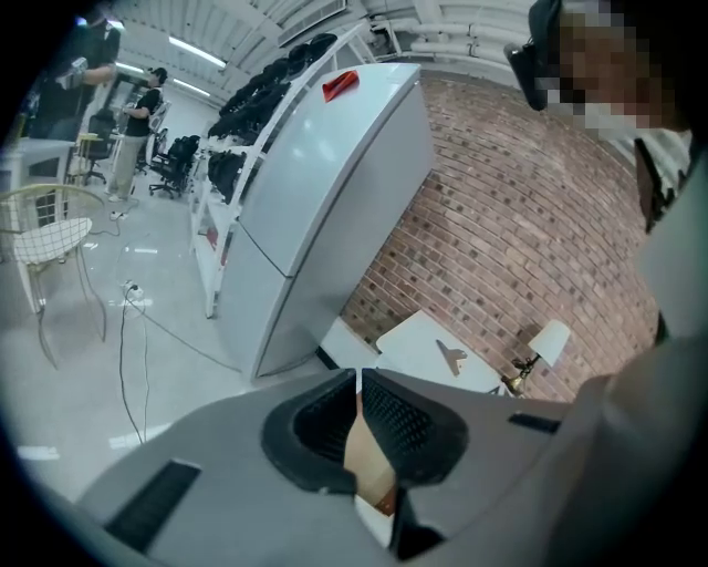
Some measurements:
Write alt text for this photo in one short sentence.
A tilted fisheye view past a gripper's jaws shows a pale fridge, a brick-patterned wall and a bright room with people in it.
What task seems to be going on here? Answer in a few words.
Using a gripper near a fridge
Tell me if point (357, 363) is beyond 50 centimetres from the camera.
yep
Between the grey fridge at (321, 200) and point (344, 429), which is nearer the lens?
point (344, 429)
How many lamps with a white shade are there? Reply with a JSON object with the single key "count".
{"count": 1}
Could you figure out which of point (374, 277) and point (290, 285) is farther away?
point (374, 277)
